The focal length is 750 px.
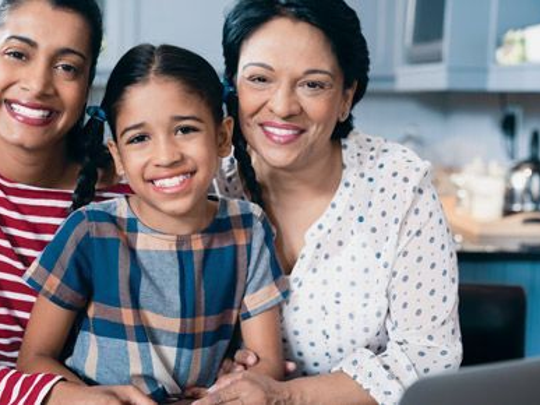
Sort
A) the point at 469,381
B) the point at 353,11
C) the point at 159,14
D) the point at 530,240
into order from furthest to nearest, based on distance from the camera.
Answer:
the point at 159,14 > the point at 530,240 > the point at 353,11 > the point at 469,381

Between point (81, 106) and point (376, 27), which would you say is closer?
point (81, 106)

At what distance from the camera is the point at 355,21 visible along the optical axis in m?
1.24

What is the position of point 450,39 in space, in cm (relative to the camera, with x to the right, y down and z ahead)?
(60, -54, 254)

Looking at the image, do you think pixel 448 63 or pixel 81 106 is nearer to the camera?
pixel 81 106

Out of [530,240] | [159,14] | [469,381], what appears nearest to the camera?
[469,381]

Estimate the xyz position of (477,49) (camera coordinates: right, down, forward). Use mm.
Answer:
(694, -512, 2557)

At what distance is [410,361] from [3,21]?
83 cm

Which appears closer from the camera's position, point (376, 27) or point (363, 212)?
point (363, 212)

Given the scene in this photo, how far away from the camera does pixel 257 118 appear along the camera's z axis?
1.20 metres

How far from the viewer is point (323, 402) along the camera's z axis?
111 centimetres

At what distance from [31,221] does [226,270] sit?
34cm

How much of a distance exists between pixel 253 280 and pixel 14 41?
51 cm

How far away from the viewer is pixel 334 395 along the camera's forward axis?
113cm

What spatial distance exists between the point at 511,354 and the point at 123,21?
2.01m

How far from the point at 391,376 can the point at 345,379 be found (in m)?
0.07

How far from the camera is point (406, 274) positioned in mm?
1238

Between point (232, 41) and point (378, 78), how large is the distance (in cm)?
195

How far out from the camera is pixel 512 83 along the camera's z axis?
2.47 m

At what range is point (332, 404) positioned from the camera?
3.69 ft

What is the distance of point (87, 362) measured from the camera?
1.09 meters

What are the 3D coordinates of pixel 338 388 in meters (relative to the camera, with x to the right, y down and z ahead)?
(0.10, 0.28, 1.14)

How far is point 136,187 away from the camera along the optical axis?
3.57 feet
